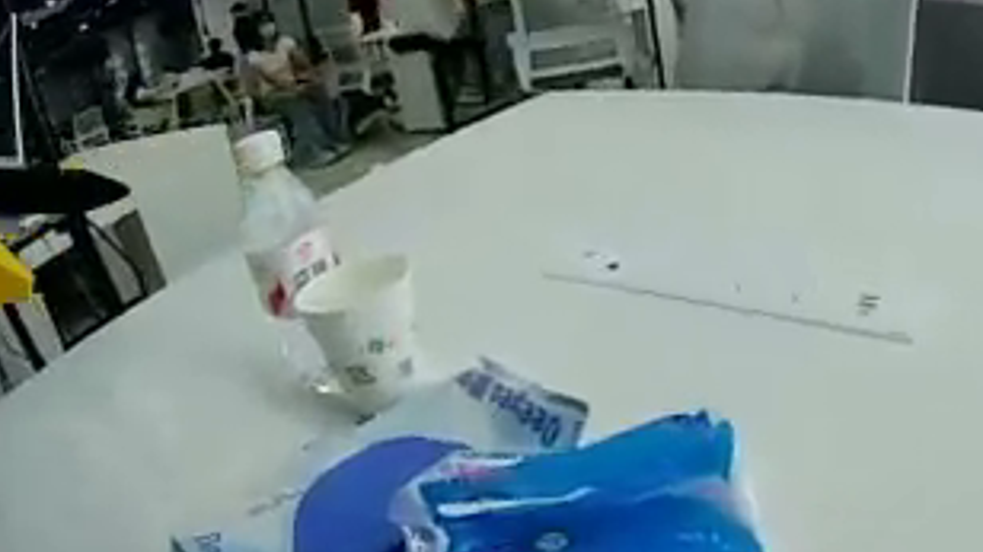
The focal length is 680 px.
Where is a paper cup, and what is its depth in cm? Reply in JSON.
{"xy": [359, 314], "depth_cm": 38.7}
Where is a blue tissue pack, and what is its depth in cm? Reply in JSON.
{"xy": [620, 537], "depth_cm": 27.0}
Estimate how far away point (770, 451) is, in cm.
33.5
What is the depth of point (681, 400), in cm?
38.5
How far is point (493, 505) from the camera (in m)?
0.284
